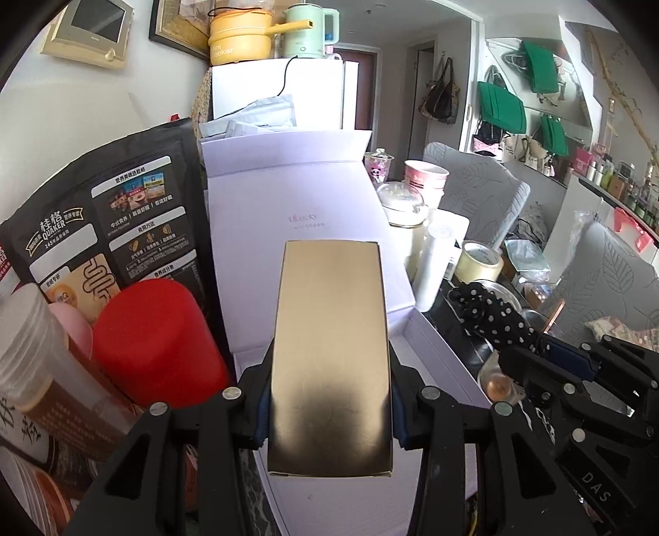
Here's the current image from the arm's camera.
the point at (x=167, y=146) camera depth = 7.2in.
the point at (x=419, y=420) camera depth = 2.7in.
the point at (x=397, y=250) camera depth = 12.5in.
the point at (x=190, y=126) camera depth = 7.5in.
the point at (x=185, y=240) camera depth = 8.9in.
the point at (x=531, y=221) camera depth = 57.0in.
